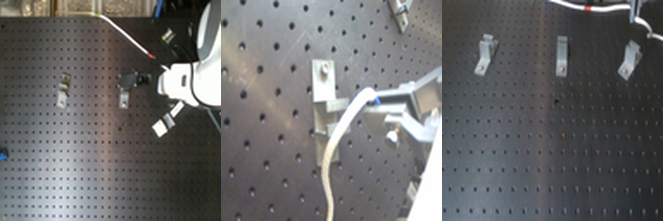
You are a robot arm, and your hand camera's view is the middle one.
Query: Does the surface at [320, 111] appear deeper in the image than the surface at [360, 35]?
Result: Nope
Query: Does the surface at [290, 40] appear deeper in the image than the surface at [341, 114]?
Result: Nope
Query: Does the surface at [315, 192] appear deeper in the image than the surface at [253, 90]?
Result: Yep
Query: Along the viewing direction, how far away is the surface at [341, 113]?
Result: About 0.209m
